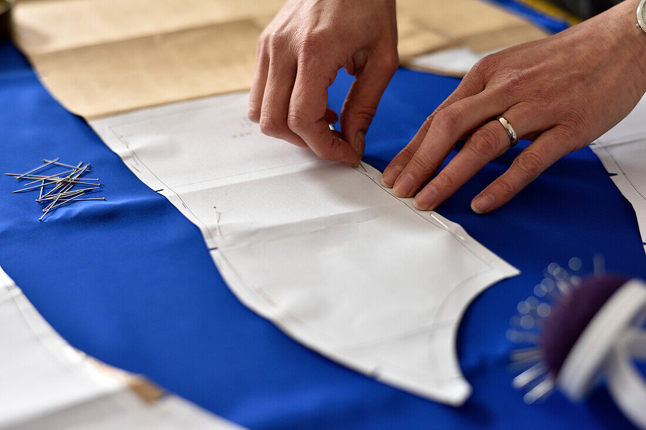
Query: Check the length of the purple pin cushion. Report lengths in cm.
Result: 5.4cm
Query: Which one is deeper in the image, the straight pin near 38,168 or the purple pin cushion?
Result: The straight pin
